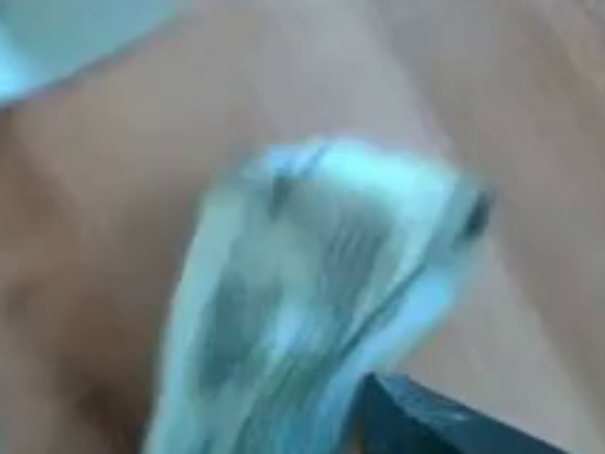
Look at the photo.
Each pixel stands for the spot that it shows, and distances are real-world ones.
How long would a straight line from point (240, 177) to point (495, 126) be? 32 mm
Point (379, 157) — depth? 115 mm
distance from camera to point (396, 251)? 111 mm
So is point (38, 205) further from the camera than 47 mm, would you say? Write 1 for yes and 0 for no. 1
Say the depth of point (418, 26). 118 mm
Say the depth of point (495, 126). 119 mm
